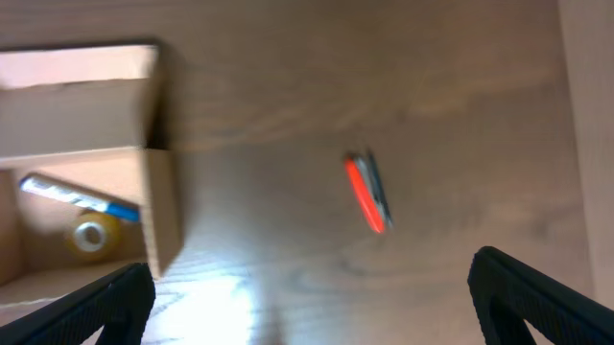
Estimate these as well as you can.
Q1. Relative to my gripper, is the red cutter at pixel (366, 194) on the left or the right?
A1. Right.

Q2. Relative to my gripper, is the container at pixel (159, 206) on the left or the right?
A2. Left.

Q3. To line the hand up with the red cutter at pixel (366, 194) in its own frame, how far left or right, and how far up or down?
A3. 82 millimetres right / 131 millimetres down.

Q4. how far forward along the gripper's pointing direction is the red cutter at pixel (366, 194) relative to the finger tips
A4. 298 millimetres.

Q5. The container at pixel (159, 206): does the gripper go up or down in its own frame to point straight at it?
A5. Down.

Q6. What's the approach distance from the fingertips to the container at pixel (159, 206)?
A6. 221 millimetres.

